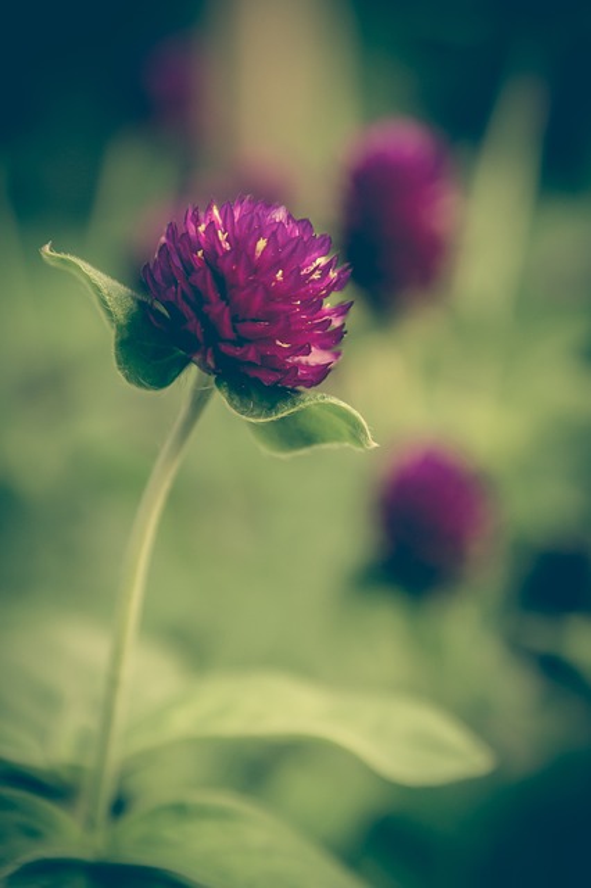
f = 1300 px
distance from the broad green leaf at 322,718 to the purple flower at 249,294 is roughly 5.1cm
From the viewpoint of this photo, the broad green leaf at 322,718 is 15.2cm away.
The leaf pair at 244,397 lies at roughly 13.8cm from the camera.
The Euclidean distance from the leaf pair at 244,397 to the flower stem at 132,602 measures 2.6cm.
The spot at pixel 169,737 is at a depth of 14.9cm.
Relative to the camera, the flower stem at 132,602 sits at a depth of 14.2cm.
